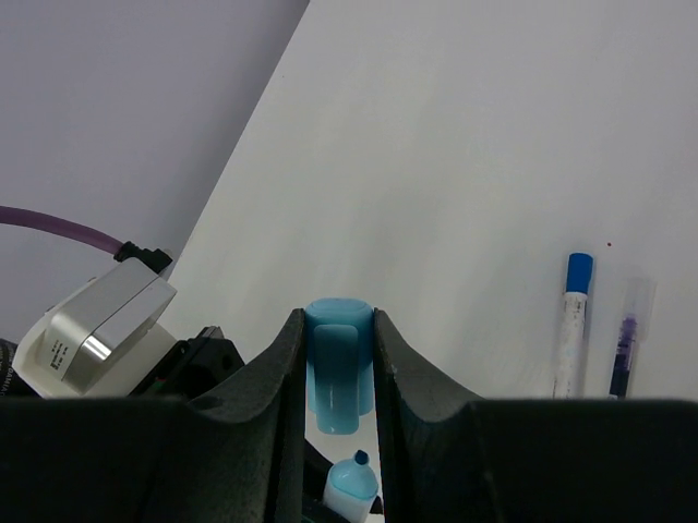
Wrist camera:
The distance from the camera to point (497, 353) is 339 mm.
In this photo, of point (642, 96) and point (692, 305), the more distant one is point (642, 96).
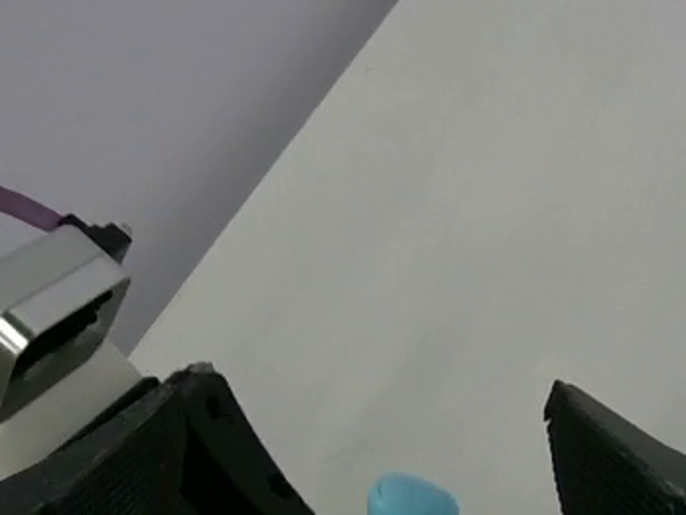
The distance from the camera to point (653, 81) is 587 mm.
In this photo, of point (683, 202) and point (395, 192), the more distant one is point (395, 192).
